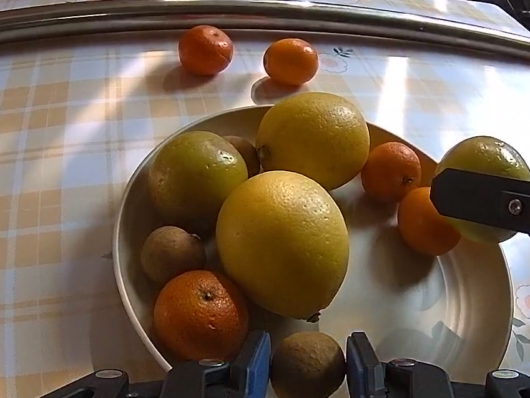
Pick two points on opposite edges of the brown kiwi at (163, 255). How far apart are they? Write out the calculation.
Real size ≈ 2.8 cm
Opposite edges: (141, 266), (200, 240)
Size in pixels = √((200 − 141)² + (266 − 240)²) = 64 px
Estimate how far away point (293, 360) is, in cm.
13.3
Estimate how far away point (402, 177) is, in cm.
25.3
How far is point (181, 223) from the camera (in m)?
0.203
